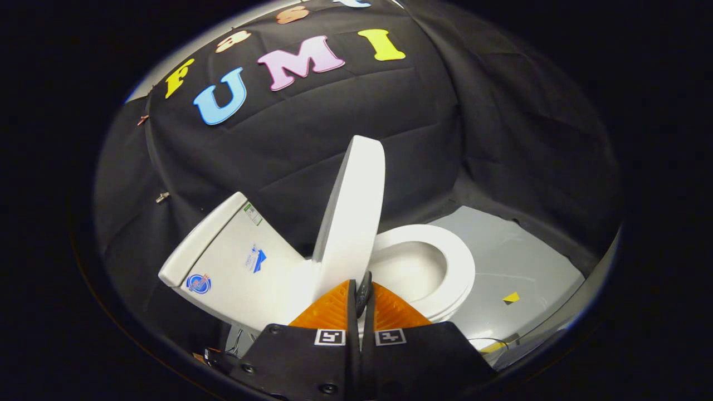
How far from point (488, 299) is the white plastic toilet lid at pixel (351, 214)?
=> about 0.604 metres
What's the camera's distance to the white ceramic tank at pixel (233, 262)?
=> about 0.294 metres
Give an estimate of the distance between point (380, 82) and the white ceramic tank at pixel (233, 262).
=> about 0.904 metres
